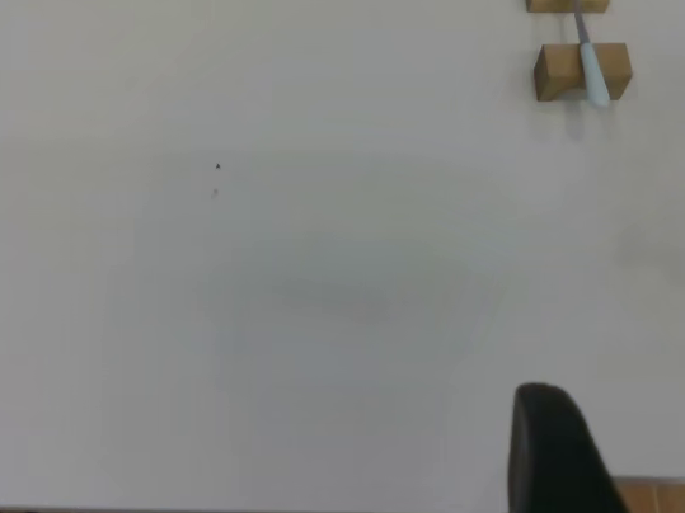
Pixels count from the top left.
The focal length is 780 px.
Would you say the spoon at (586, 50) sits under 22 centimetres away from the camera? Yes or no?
No

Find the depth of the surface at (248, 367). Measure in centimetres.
49.4 centimetres

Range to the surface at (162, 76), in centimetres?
59.7 centimetres

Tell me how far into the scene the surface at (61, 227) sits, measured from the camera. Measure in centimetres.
54.0 centimetres

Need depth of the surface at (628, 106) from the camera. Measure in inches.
22.8 inches

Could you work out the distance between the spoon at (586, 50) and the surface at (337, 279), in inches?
9.5 inches

